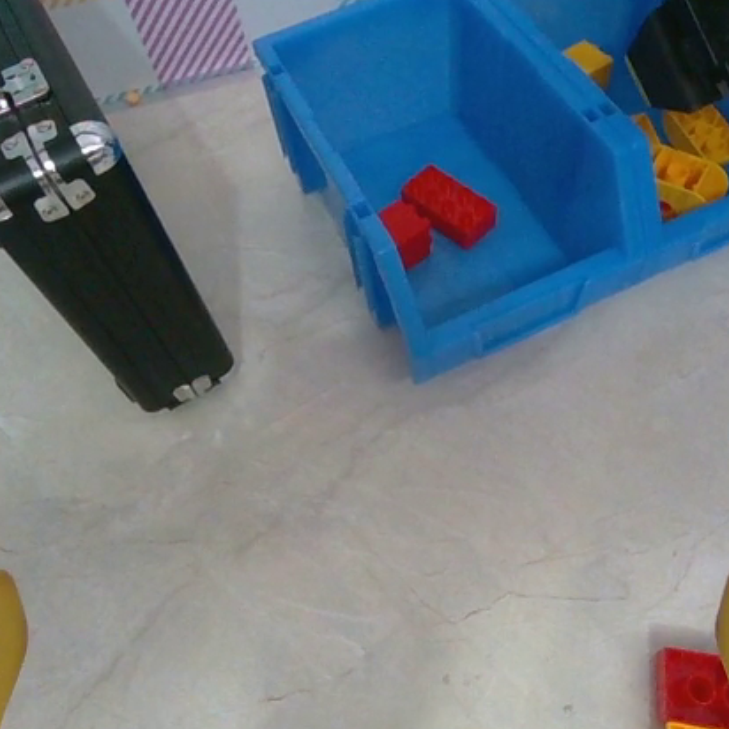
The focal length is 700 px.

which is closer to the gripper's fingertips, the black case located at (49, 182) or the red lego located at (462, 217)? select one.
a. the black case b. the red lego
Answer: a
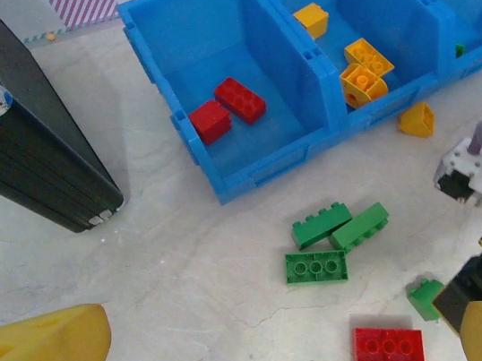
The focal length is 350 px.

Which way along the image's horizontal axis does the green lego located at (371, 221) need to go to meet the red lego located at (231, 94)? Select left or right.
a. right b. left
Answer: b
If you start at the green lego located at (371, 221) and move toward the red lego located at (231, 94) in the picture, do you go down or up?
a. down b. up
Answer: b
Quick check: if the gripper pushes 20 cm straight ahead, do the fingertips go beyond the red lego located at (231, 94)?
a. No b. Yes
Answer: a
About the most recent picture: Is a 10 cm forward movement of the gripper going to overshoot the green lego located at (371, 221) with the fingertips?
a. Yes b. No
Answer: b
